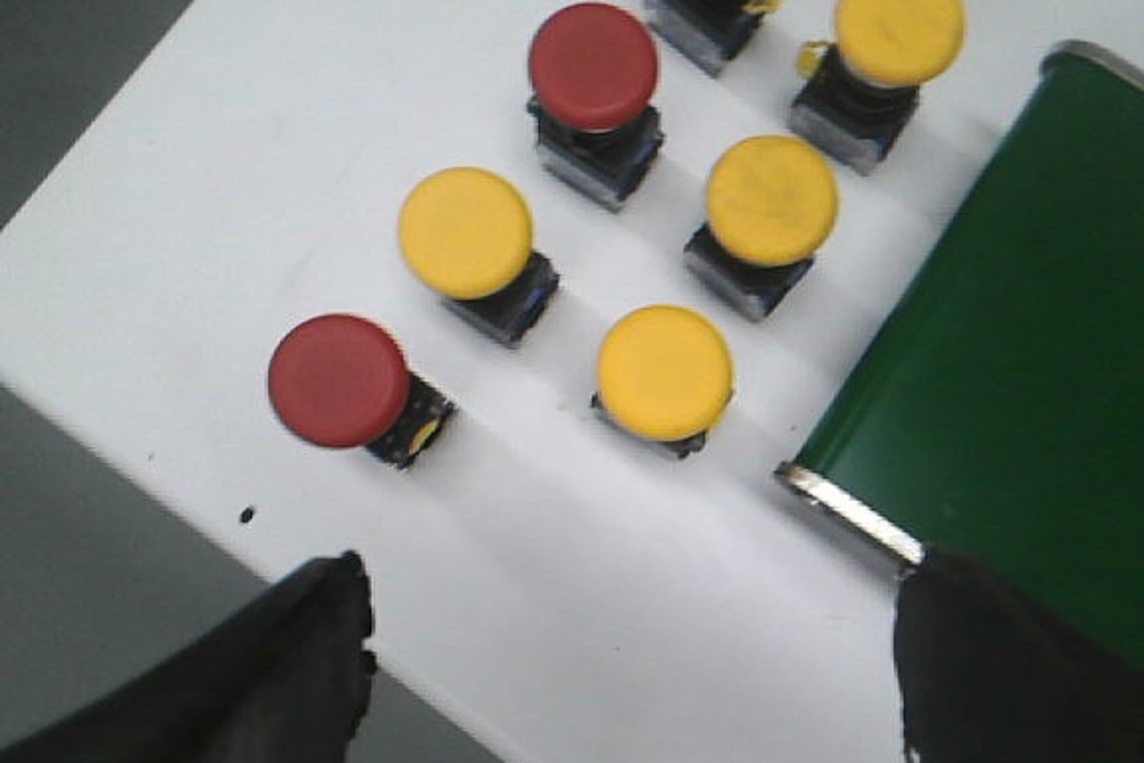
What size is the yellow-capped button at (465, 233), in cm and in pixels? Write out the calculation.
Actual span ≈ 3.8 cm
Edge pixels: (465, 167), (465, 299)
Span in pixels = 299 - 167 = 132 px
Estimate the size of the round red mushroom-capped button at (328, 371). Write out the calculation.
Actual span ≈ 3.7 cm
Edge pixels: (290, 333), (385, 428)
Span in pixels = sqrt((385 - 290)^2 + (428 - 333)^2) = 134 px
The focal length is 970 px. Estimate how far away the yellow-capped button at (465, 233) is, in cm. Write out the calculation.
Distance = focal length * actual span / span in pixels = 970 * 3.8 / 132 = 27.9 cm
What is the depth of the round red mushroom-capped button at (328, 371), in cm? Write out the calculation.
Distance = focal length * actual span / span in pixels = 970 * 3.7 / 134 = 26.8 cm
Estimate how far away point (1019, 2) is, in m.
0.364
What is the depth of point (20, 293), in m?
0.347
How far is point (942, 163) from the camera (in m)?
0.354
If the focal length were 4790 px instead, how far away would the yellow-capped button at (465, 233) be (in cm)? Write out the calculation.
Distance = focal length * actual span / span in pixels = 4790 * 3.8 / 132 = 137.9 cm
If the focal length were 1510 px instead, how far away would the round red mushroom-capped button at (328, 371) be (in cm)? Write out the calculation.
Distance = focal length * actual span / span in pixels = 1510 * 3.7 / 134 = 41.7 cm
